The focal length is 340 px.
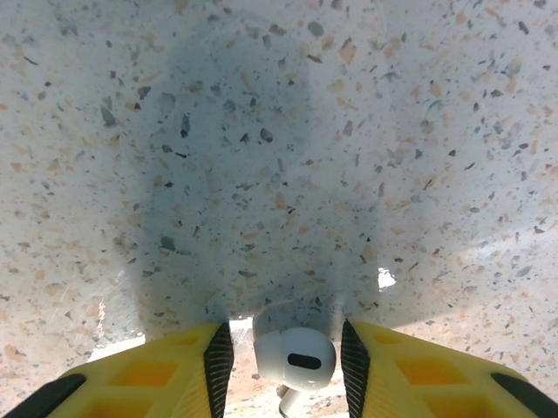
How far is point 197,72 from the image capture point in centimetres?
7.1

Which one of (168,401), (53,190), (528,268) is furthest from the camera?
(528,268)

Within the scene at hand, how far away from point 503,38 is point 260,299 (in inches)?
3.32

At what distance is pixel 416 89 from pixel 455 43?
13 millimetres

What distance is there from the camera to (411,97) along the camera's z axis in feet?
0.26

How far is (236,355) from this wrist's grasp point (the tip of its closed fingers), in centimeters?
1.5

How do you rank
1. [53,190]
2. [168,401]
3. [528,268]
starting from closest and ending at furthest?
[168,401] → [53,190] → [528,268]

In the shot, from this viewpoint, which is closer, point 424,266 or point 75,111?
point 75,111

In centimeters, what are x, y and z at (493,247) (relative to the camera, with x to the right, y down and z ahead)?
(5.8, 1.0, 9.3)

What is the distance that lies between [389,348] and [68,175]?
0.261 feet

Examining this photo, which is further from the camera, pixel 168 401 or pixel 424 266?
pixel 424 266

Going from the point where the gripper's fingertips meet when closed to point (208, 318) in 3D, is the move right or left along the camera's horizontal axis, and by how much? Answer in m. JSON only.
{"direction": "left", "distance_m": 0.020}

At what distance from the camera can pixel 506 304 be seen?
9.9 centimetres

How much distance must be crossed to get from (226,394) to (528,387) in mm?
69

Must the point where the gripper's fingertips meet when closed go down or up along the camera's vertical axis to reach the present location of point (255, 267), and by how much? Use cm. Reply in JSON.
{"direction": "up", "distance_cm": 2.1}

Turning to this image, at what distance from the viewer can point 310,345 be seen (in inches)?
3.26

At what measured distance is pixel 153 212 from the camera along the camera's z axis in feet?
0.26

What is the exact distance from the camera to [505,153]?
0.09 metres

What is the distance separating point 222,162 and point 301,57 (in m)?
0.03

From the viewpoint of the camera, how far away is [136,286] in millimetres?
85

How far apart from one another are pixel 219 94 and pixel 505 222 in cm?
8.1

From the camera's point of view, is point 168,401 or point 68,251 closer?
point 168,401

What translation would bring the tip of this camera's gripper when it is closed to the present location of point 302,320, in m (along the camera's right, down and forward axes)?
(0.005, -0.005, 0.000)

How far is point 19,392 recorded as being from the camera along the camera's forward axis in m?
0.09

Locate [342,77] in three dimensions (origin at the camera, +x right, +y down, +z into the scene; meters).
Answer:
(0.014, -0.030, 0.075)

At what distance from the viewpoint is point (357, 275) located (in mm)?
91

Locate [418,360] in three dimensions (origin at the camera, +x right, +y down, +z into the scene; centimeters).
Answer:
(2.8, 3.0, 6.9)
